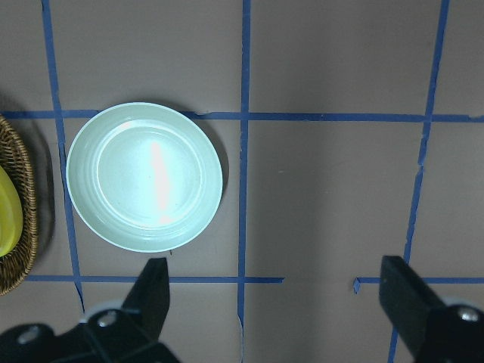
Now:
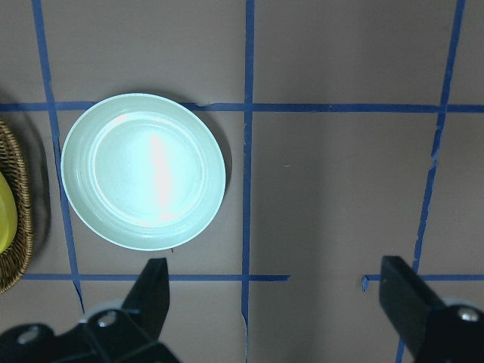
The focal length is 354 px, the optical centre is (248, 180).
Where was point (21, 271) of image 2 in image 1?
[25, 271]
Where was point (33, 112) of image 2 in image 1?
[41, 119]
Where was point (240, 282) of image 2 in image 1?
[236, 284]
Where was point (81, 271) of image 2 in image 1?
[82, 272]
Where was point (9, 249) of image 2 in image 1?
[14, 250]
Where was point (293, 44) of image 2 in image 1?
[287, 57]
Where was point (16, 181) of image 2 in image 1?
[22, 184]
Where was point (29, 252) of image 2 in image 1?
[33, 253]
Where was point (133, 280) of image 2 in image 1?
[133, 282]
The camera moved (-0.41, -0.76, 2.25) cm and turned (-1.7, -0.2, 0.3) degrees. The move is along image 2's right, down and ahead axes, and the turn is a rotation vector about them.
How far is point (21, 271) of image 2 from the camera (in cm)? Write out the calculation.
In image 1: (25, 271)
Lens distortion: small
Corrected for the turn = (25, 271) rotated by (1.7, 0.2, -0.3) degrees = (29, 261)
Parallax in y = 261 − 271 = -10 px
Pixels from centre = 261 − 180 = 81 px
Depth = (focal length × move down − pixels from centre × move ahead) ÷ parallax = (354 × (-0.76) − 81 × 2.25) ÷ (-10) = (-269.04 − 182.25) ÷ (-10) = -451.29 ÷ (-10) = 45.1 cm
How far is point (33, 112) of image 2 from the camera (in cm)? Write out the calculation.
In image 1: (41, 119)
Lens distortion: small
Corrected for the turn = (41, 119) rotated by (1.7, 0.2, -0.3) degrees = (41, 109)
Parallax in x = 41 − 33 = 8 px, too small to triangulate
Depth by eye ≈ 42.9 cm
